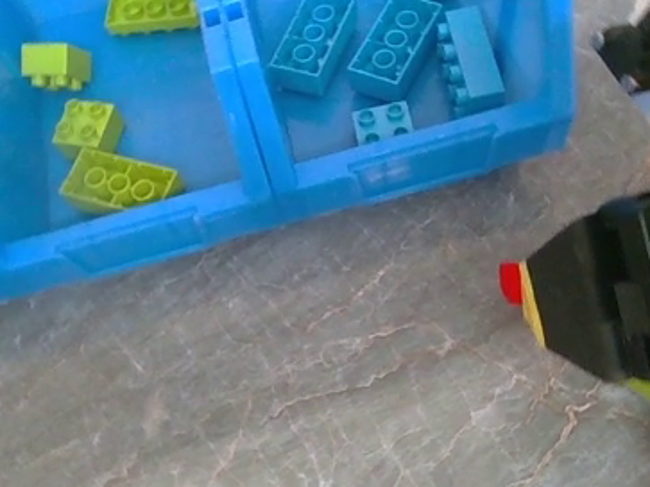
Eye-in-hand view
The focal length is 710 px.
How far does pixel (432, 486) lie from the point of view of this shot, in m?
0.330m from the camera.
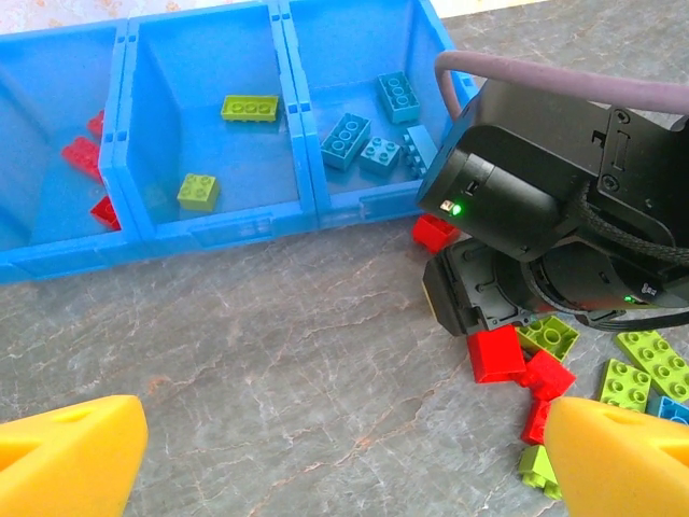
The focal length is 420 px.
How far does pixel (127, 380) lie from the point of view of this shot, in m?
0.360m from the camera.
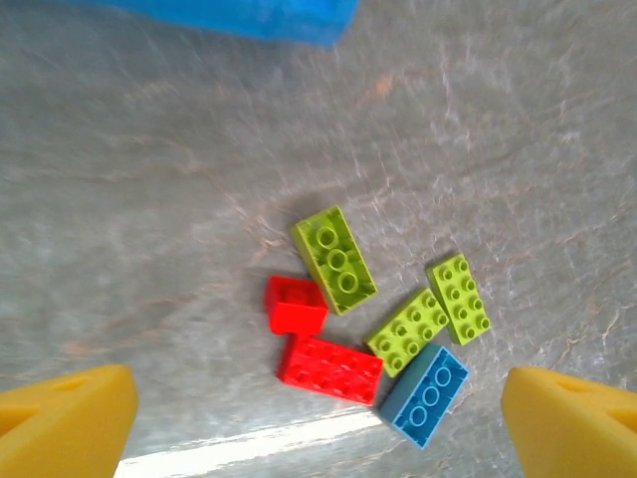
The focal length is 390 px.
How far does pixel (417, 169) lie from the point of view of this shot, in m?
0.304m from the camera.
